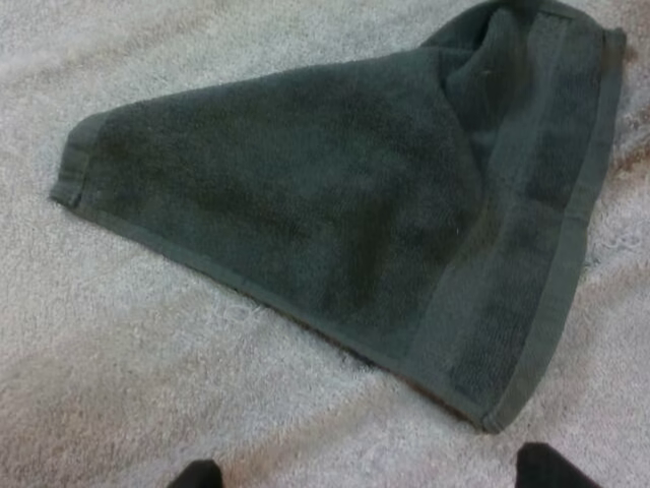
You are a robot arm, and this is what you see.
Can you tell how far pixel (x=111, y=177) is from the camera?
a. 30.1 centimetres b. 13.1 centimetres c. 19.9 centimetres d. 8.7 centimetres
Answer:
a.
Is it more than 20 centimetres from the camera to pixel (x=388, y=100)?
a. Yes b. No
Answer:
a.
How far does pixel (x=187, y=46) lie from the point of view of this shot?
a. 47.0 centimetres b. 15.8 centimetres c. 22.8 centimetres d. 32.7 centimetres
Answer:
d.
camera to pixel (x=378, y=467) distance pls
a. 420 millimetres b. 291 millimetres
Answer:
b.
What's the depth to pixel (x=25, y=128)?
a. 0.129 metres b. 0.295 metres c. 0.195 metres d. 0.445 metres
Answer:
b.
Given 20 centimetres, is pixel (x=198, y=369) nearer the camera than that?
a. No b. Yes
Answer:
a.
